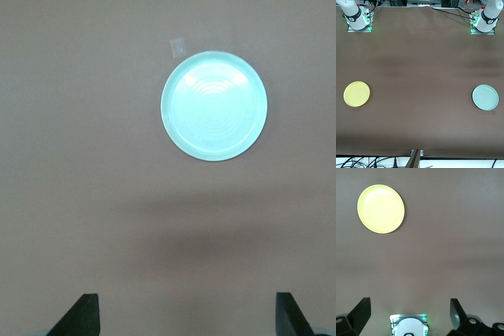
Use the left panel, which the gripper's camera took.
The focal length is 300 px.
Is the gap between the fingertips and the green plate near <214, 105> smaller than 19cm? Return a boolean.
False
